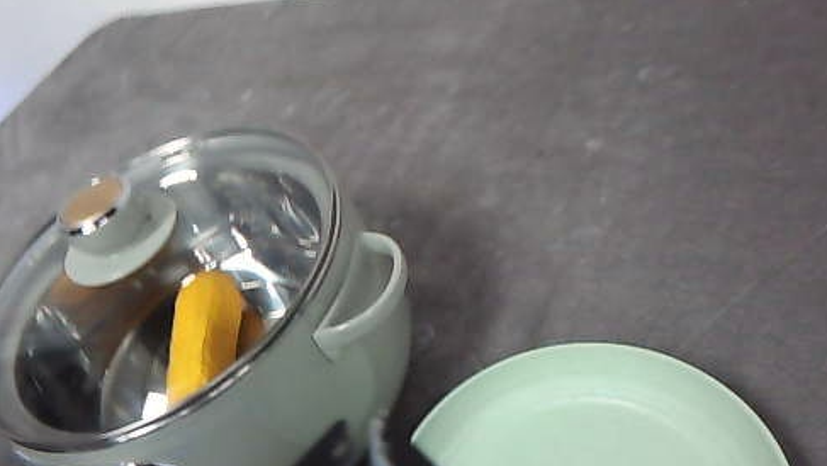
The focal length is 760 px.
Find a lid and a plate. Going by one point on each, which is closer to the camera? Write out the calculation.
Lid: at (68, 361), depth: about 48.2 cm
Plate: at (615, 458), depth: about 40.4 cm
Depths: 40.4 < 48.2
Closer: plate
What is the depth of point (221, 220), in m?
0.519
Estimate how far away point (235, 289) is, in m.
0.518
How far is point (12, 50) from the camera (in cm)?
130.2
